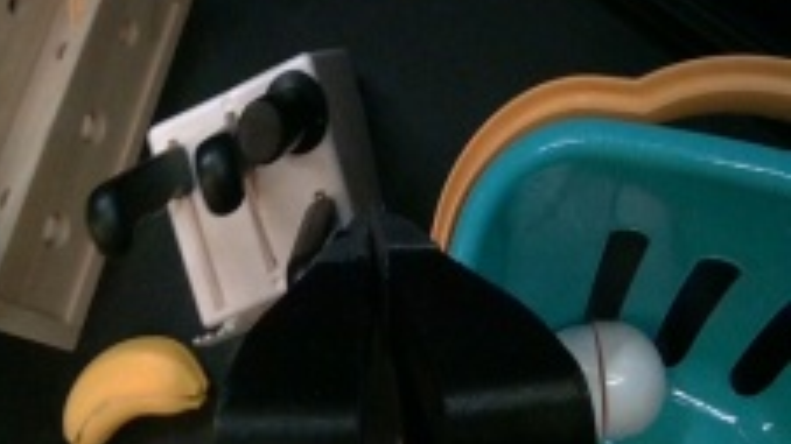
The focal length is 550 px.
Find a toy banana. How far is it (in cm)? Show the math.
Location: (141, 375)
Edges: (63, 428), (191, 355)
Span in pixels = √((191 - 63)² + (428 - 355)²) = 147 px
Real span ≈ 8.3 cm
Depth = focal length × real span / span in pixels = 550 × 8.3 / 147 = 31.1 cm
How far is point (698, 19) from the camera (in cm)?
28.4
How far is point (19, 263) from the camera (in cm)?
31.8
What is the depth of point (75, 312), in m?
0.356
